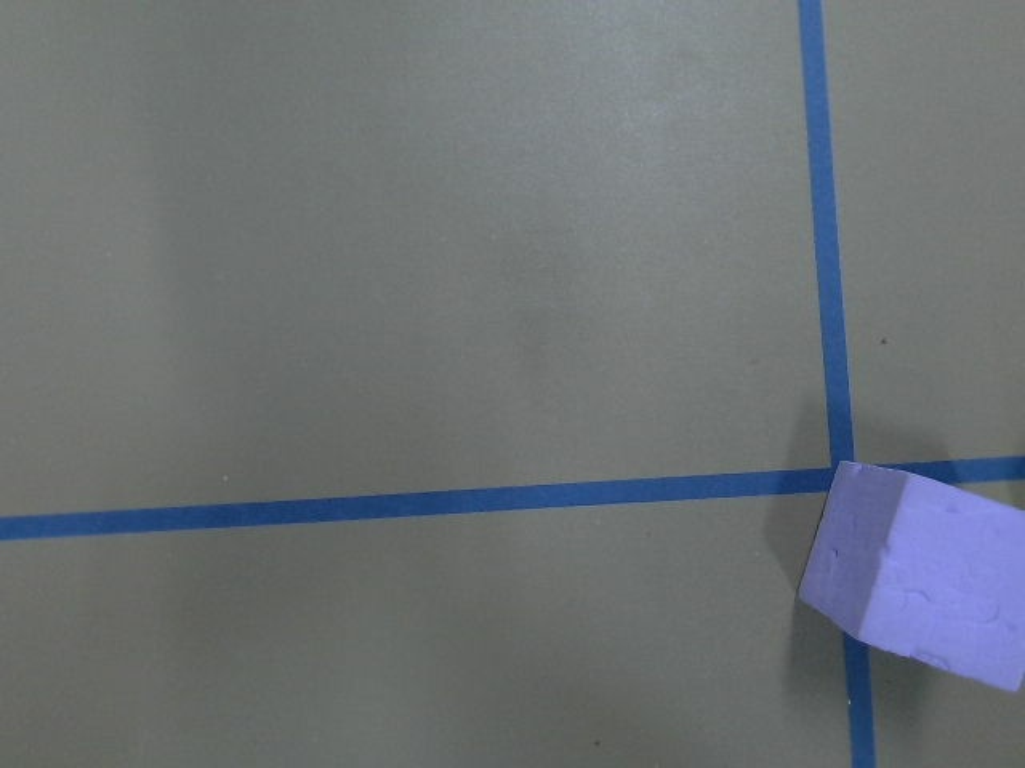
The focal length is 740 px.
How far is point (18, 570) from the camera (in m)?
0.319
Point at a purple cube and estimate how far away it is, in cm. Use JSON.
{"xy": [916, 564], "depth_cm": 25.3}
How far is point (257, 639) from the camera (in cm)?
31.5
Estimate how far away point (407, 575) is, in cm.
31.5
